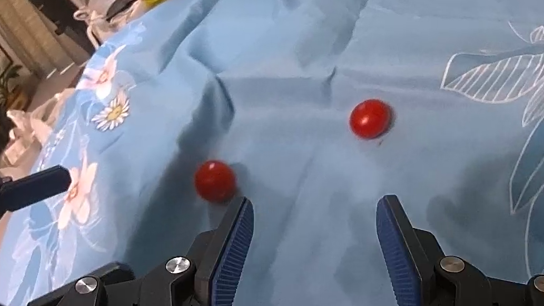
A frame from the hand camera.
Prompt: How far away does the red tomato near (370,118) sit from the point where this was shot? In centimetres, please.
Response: 22.3

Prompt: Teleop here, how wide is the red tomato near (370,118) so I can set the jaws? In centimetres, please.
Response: 2.9

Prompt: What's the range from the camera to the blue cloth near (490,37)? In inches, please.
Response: 10.0

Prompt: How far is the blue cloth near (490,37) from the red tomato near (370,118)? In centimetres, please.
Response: 14.1

